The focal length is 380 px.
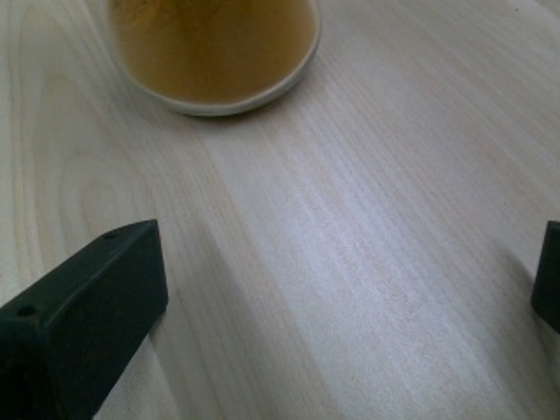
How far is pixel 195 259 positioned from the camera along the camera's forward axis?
7.3 cm

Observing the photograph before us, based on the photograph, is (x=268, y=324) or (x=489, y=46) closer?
(x=268, y=324)

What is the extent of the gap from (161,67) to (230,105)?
1.6 cm

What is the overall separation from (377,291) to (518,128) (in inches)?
2.08

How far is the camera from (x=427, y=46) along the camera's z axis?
0.10 meters

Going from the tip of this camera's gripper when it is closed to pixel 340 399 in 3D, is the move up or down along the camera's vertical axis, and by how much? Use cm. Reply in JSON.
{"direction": "down", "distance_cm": 2.4}

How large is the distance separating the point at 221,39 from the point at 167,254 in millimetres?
45

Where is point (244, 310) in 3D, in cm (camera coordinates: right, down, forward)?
(-0.6, 1.8, 6.8)

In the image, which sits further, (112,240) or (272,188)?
(272,188)

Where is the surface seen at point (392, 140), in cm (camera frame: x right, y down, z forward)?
(2.5, -1.5, 8.3)

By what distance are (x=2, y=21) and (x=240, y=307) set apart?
0.338ft

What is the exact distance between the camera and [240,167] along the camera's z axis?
8.2 centimetres

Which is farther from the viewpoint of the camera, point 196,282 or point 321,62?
point 321,62

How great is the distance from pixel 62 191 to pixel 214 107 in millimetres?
36

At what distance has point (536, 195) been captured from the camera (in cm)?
7.5

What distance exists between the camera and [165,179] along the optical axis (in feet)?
0.27

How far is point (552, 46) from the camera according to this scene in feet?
0.31

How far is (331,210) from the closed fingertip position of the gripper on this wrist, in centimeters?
3.6

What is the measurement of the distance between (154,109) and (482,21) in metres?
0.09

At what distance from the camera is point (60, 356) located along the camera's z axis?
0.136 feet

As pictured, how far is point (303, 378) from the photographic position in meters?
0.06

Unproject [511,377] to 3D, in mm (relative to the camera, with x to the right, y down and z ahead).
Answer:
(39, 28, 60)

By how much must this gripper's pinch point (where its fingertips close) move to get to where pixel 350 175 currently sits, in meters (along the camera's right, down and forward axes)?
(-0.004, -0.014, -0.031)

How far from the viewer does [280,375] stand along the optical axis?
6.3 cm

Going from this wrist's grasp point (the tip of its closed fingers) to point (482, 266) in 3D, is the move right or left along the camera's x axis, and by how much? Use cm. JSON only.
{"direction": "right", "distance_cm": 1.9}
